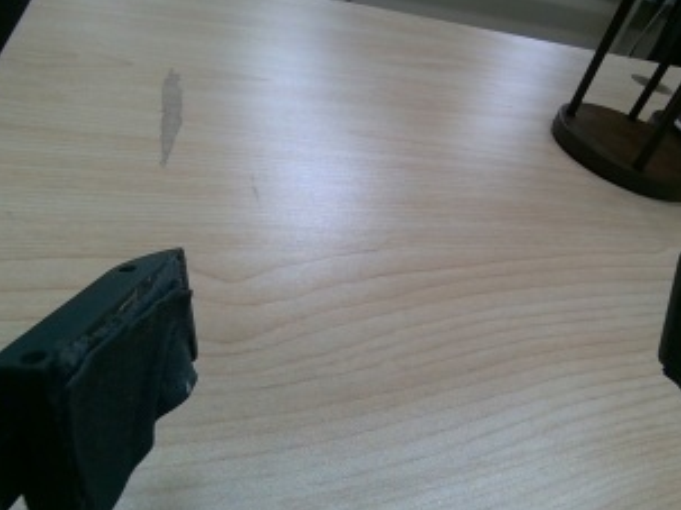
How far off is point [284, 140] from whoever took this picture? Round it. 10 inches
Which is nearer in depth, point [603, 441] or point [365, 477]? point [365, 477]
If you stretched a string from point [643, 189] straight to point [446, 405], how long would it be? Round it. 9 inches
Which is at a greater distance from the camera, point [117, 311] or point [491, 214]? point [491, 214]
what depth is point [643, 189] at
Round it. 11 inches
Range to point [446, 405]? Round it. 6 inches
